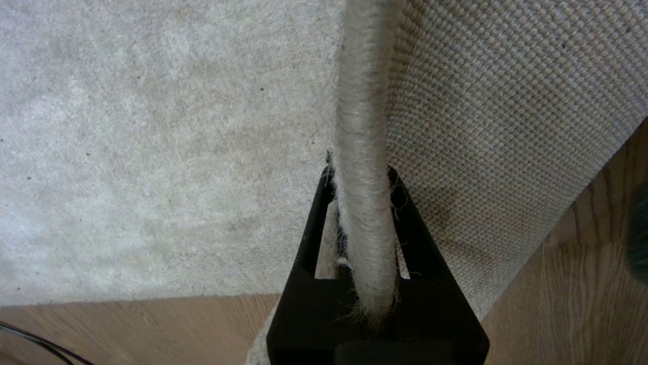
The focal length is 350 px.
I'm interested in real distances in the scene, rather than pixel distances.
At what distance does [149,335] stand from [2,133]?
33.1 cm

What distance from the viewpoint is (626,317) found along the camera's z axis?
1.229 feet

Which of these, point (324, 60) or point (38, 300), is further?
point (38, 300)

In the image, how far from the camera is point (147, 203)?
1.113 feet

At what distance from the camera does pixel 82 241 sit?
0.392m

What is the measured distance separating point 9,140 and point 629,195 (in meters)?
0.539

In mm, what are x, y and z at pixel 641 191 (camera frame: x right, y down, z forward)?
(260, 8, 280)

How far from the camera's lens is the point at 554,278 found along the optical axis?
36.1 centimetres

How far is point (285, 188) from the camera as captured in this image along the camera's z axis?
0.302 m

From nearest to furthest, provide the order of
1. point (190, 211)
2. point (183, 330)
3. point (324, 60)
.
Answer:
1. point (324, 60)
2. point (190, 211)
3. point (183, 330)

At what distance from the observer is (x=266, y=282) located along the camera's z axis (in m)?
0.383

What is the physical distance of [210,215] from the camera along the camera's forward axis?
336mm

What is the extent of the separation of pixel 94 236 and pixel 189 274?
0.109 m

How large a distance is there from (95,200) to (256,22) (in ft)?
0.817

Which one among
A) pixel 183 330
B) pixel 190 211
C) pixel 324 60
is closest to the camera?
pixel 324 60

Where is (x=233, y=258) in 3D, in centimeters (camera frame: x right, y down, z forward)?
(-9.3, 7.9, 36.8)

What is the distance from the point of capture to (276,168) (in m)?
0.291

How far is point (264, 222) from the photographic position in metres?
0.330

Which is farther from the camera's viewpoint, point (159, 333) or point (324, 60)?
point (159, 333)

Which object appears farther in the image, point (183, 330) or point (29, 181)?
point (183, 330)

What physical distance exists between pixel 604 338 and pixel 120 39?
56.9cm

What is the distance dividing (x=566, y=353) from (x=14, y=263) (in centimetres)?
69.7

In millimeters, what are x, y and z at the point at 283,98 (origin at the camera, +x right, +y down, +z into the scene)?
(-28, -60, 253)
